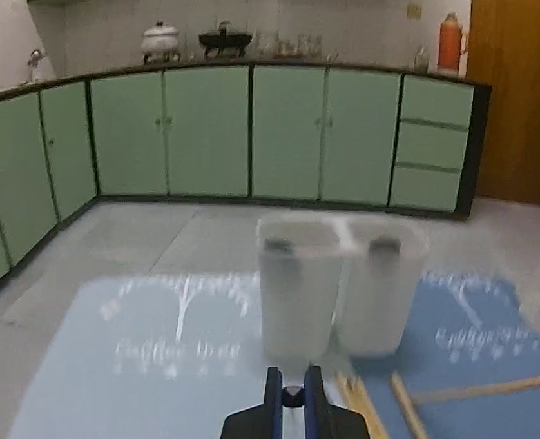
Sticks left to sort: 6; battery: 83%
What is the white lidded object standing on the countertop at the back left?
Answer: It looks like a lidded cooking pot.
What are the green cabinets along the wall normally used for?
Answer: Storing things
i need the depth for the blue table mat at pixel (137,417)
Answer: 0.29 m
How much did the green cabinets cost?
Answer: Can't tell from the photo
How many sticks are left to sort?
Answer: 6 sticks
